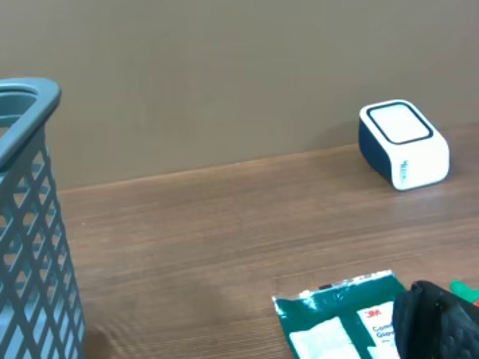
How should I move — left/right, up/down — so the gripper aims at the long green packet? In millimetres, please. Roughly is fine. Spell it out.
One hundred thirty-six millimetres right and two hundred sixty-nine millimetres down
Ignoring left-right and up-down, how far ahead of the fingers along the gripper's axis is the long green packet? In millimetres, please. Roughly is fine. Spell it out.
Two hundred forty millimetres
